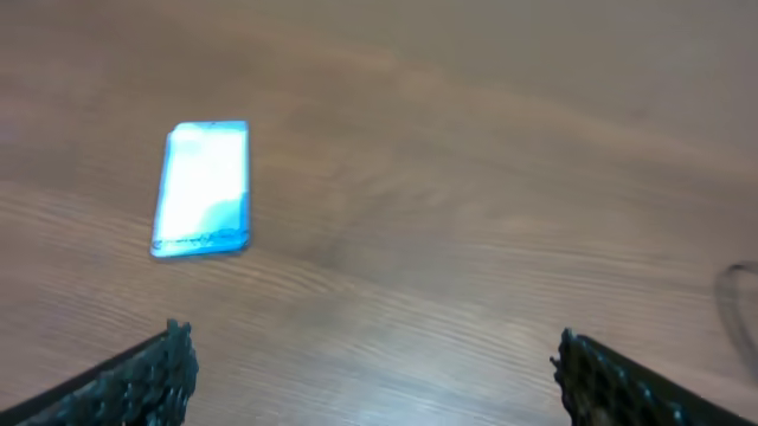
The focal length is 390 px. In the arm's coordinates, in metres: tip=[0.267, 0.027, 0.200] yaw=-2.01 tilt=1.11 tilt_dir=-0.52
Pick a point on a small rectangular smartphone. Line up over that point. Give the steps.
Small rectangular smartphone: pixel (204, 188)
Going straight down, the gripper lands: below the image
Gap right in the image: about -0.132 m
Gap up in the image: about 0.203 m
Image right, in the arm's axes = (cos(yaw), sin(yaw)) = (cos(-2.01), sin(-2.01)) = (-0.425, -0.905)
Image up, in the arm's axes = (-sin(yaw), cos(yaw)) = (0.905, -0.425)
Move = gap right * image right + gap up * image up = -0.132 * (-0.425, -0.905) + 0.203 * (0.905, -0.425) = (0.240, 0.033) m
Goal = tip + move = (0.267, 0.027) + (0.240, 0.033) = (0.507, 0.060) m
Length of the move = sqrt(0.240^2 + 0.033^2) = 0.242 m
Lined up before the move (within 0.02 m)? 0.242 >= 0.02, so no
